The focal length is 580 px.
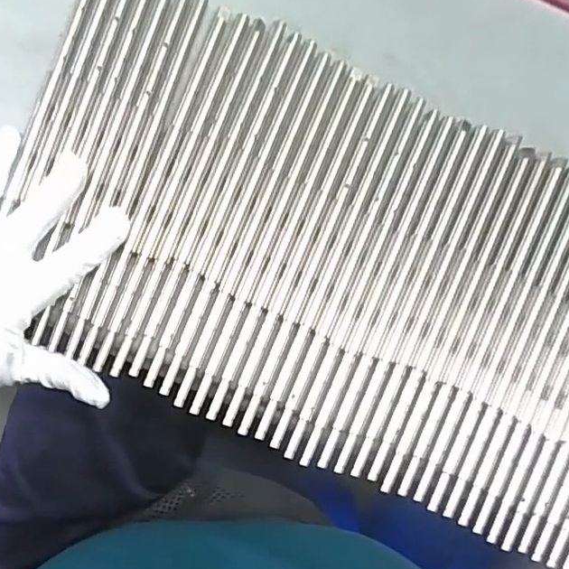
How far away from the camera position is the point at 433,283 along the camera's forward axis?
36.2 centimetres

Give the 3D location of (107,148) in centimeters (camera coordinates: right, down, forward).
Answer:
(-9.9, -7.3, 32.4)

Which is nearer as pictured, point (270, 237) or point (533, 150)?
point (270, 237)

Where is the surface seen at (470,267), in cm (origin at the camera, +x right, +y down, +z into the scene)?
(10.1, -0.5, 36.9)

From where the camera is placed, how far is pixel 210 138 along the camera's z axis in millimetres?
342

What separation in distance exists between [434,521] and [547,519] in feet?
0.216

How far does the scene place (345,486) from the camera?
33.1 cm

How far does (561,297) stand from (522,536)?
5.51 inches

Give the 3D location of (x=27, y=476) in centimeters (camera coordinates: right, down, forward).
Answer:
(-18.6, 13.8, 37.8)

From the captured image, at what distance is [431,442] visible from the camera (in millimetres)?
347

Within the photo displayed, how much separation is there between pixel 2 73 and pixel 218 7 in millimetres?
125

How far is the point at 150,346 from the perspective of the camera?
315mm

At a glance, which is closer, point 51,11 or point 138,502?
point 51,11

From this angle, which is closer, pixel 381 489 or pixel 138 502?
pixel 381 489

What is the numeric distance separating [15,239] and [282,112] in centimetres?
16.5

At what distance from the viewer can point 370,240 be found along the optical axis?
1.172ft

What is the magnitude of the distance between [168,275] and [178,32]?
134mm

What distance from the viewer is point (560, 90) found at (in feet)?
1.323

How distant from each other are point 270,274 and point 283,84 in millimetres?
107

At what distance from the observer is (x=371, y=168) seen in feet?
1.197

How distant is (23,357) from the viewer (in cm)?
28.9
